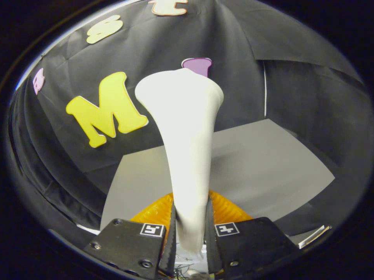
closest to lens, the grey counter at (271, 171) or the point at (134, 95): the grey counter at (271, 171)
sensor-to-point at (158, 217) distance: 8.1 cm
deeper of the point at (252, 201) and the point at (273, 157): the point at (273, 157)
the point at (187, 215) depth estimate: 9.7 cm
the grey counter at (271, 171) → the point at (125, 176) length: 34.2 cm
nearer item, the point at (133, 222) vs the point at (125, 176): the point at (133, 222)
